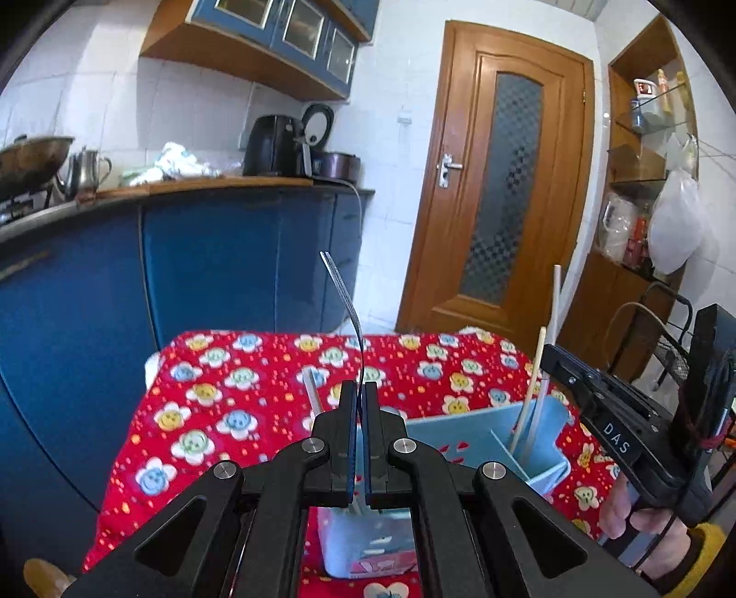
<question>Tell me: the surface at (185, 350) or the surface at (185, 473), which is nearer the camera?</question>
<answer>The surface at (185, 473).</answer>
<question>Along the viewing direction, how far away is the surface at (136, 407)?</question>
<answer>471 millimeters.</answer>
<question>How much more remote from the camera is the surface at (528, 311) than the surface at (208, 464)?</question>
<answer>1172 millimeters.</answer>
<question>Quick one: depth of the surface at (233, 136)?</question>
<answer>1020 millimeters.</answer>
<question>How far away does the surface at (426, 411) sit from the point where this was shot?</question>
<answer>308 millimeters.</answer>
